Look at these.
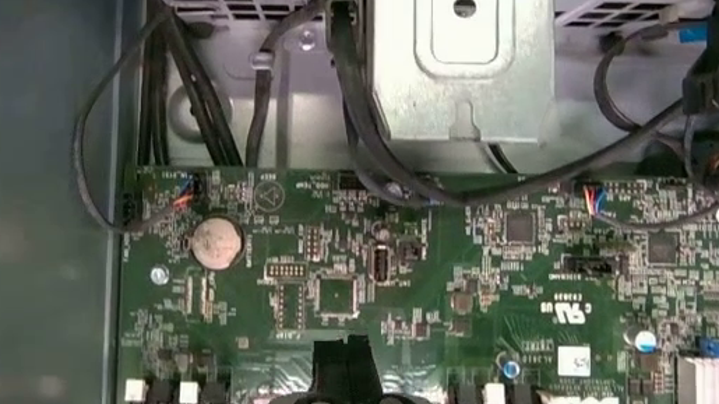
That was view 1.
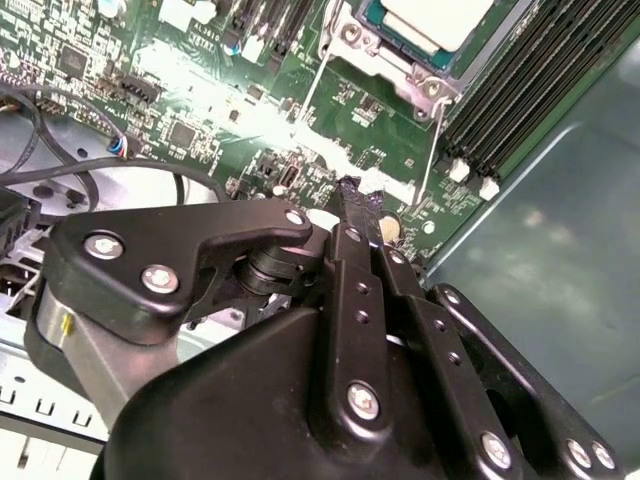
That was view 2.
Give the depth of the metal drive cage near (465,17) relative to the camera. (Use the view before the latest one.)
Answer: 5.8 inches
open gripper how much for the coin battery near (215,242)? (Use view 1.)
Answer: 0.9 inches
